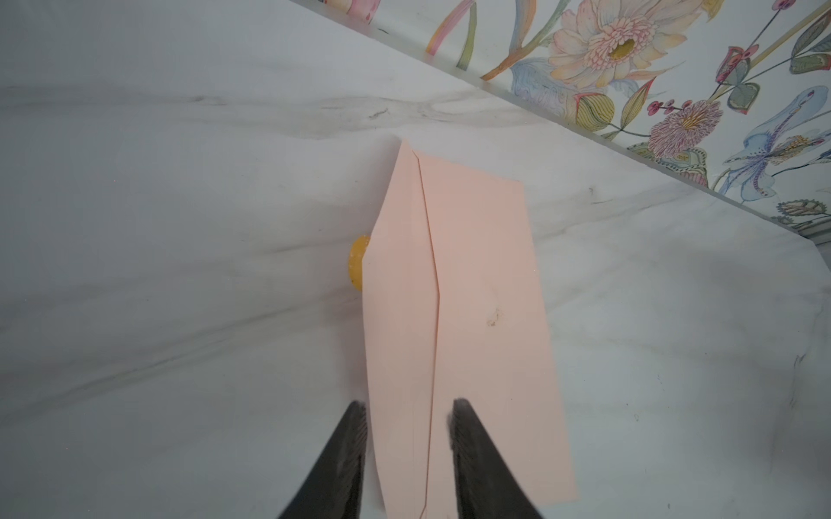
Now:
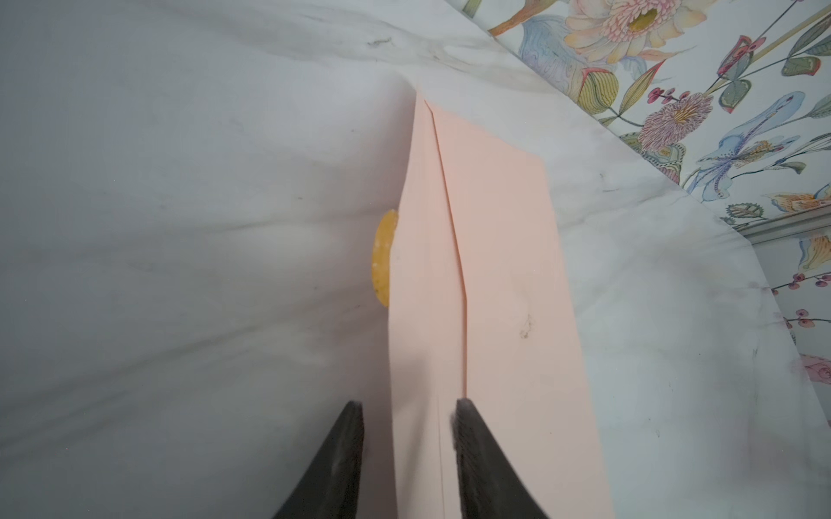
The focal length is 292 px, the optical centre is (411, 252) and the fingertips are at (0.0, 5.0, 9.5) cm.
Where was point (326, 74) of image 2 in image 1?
[335, 145]
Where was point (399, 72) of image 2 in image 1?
[393, 133]
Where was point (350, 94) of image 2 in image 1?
[354, 156]
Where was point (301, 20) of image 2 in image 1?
[321, 111]
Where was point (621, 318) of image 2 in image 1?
[607, 315]
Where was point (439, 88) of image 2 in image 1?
[428, 138]
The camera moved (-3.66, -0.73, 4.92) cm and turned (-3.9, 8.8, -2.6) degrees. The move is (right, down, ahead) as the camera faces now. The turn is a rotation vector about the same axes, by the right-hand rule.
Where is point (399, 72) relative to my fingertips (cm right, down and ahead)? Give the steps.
Same point in image 1: (393, 133)
Lens distortion: small
Without the rotation = (393, 133) rotated by (3.9, -8.8, 2.6) degrees = (352, 105)
Shift in x = 352 - 399 = -47 px
Pixels from centre = 352 - 411 = -59 px
Depth = (focal length * move right - pixels from centre * move ahead) / shift = (292 * (-3.66) - (-59) * 4.92) / (-47) = (-1068.72 - (-290.28)) / (-47) = -778.44 / (-47) = 16.6 cm
Right of the camera: about -0.7 cm
Down from the camera: about -9.6 cm
Offset = (right, down, depth) - fingertips = (-0.7, -9.6, 16.6) - (0.0, 5.0, 9.5) = (-0.7, -14.6, 7.1) cm
Is that point where the fingertips would close? no
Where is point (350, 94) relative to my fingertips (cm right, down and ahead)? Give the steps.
Same point in image 1: (354, 156)
Lens distortion: small
Without the rotation = (354, 156) rotated by (3.9, -8.8, 2.6) degrees = (309, 125)
Shift in x = 309 - 350 = -41 px
Pixels from centre = 309 - 411 = -102 px
Depth = (focal length * move right - pixels from centre * move ahead) / shift = (292 * (-3.66) - (-102) * 4.92) / (-41) = (-1068.72 - (-501.84)) / (-41) = -566.88 / (-41) = 13.8 cm
Right of the camera: about -2.9 cm
Down from the camera: about -6.9 cm
Offset = (right, down, depth) - fingertips = (-2.9, -6.9, 13.8) - (0.0, 5.0, 9.5) = (-2.9, -11.9, 4.3) cm
Is that point where the fingertips would close? no
